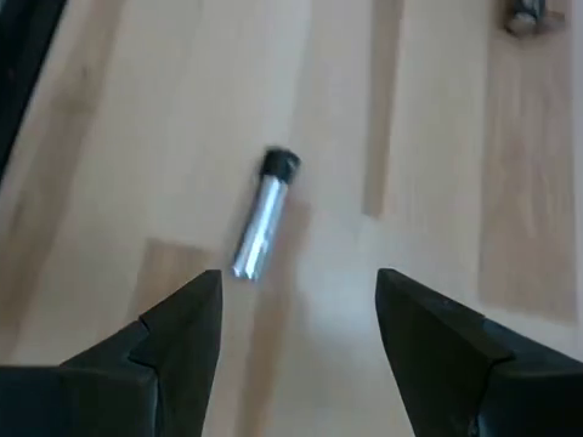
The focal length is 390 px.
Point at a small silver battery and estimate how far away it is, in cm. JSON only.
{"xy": [282, 162], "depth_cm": 14.9}
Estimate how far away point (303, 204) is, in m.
0.15
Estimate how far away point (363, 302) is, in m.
0.15
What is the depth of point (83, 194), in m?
0.14
